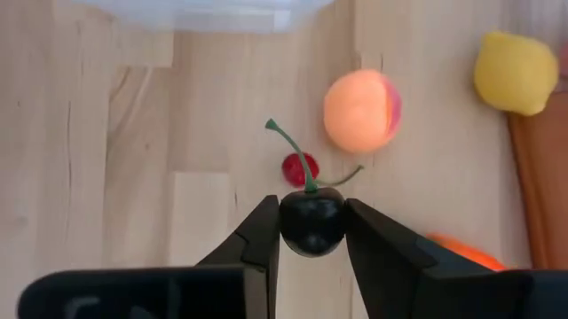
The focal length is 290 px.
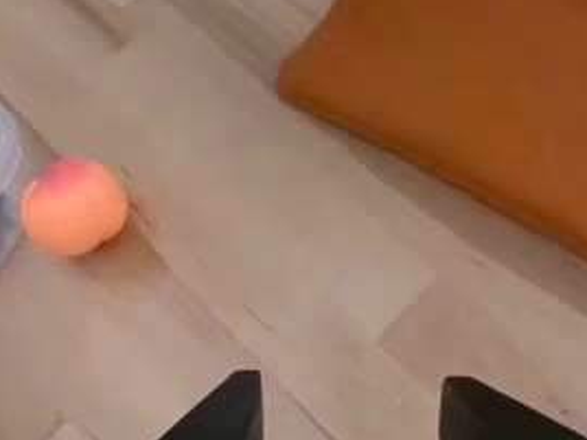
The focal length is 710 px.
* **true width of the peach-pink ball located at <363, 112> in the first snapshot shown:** 49 mm
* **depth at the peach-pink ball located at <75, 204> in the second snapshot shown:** 360 mm
